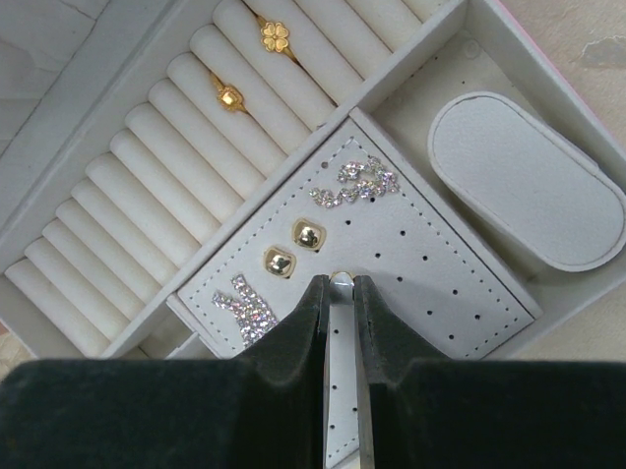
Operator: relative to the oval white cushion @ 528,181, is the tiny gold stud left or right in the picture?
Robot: Left.
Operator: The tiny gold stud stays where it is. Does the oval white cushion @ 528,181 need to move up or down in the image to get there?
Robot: Down.
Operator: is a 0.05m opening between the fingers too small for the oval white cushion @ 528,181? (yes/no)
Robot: No.
